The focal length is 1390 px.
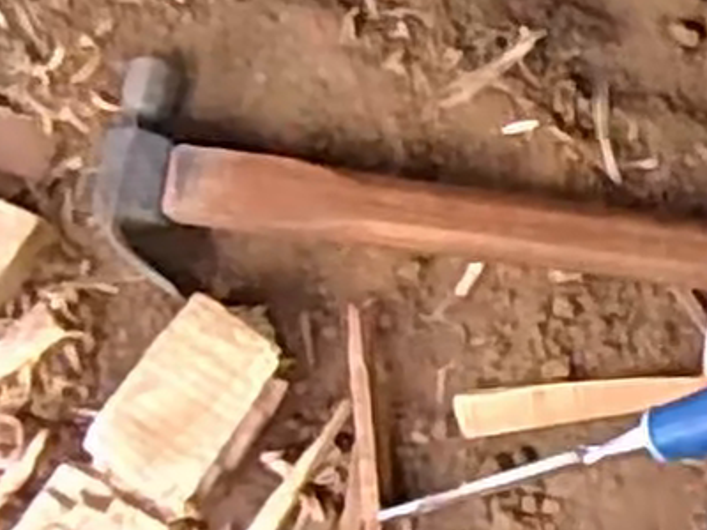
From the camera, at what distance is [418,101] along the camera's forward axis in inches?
22.58

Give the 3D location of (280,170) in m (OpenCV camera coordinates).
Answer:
(-0.027, -0.037, 0.555)

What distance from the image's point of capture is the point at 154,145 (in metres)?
0.568

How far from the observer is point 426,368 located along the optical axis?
1.806ft

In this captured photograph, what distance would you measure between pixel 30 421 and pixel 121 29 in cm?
16.8

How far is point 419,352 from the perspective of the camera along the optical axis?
1.813 feet

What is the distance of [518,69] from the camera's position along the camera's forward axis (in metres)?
0.570

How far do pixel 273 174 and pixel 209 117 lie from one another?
57 mm

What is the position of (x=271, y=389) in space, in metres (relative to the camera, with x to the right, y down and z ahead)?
(-0.030, 0.047, 0.538)

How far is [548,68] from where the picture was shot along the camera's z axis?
1.875 ft

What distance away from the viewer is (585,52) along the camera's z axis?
57.7cm

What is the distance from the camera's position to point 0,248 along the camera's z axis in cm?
57.3

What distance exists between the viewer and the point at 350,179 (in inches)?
21.67

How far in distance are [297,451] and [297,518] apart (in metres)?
0.026

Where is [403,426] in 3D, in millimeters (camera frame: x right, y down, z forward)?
(21, 63, 548)
